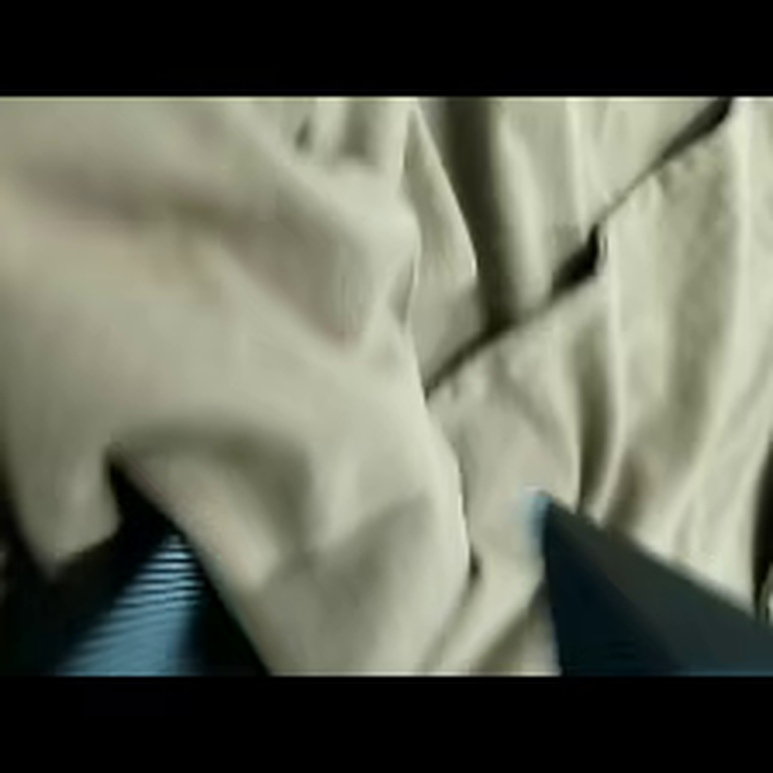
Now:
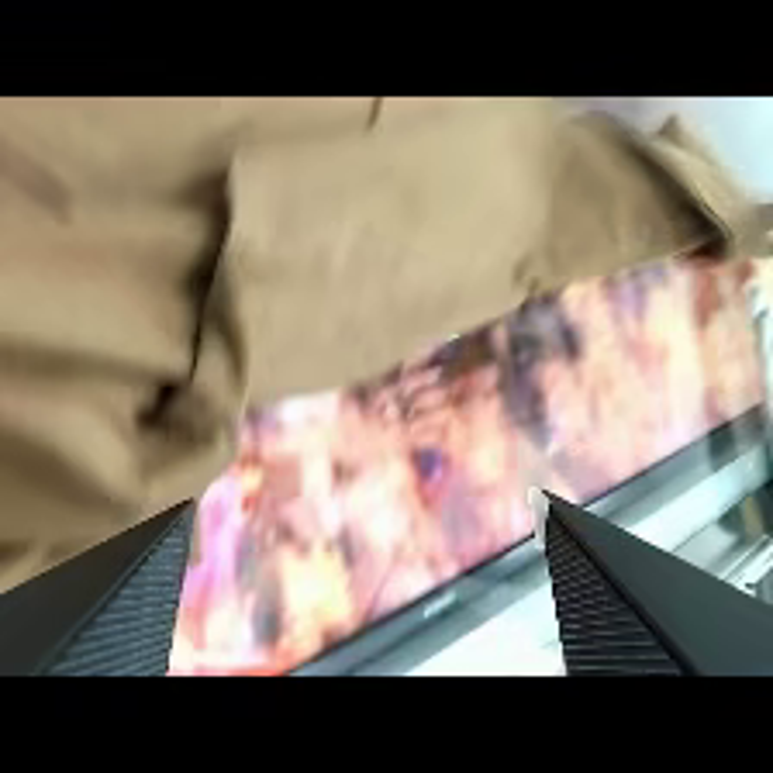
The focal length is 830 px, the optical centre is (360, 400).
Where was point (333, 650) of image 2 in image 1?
out of view
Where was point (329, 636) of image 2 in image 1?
out of view
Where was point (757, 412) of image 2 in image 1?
out of view
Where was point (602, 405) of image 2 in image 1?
out of view
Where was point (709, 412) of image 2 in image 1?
out of view
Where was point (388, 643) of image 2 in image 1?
out of view
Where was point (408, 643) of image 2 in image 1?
out of view
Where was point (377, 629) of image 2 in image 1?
out of view
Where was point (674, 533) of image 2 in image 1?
out of view
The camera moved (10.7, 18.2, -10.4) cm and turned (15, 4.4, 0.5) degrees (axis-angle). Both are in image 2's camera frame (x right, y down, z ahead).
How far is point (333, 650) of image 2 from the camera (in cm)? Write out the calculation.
Match in image 1: out of view, so can't triangulate
Depth by eye ≈ 43.3 cm
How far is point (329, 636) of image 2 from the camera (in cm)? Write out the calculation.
Match in image 1: out of view, so can't triangulate
Depth by eye ≈ 42.8 cm
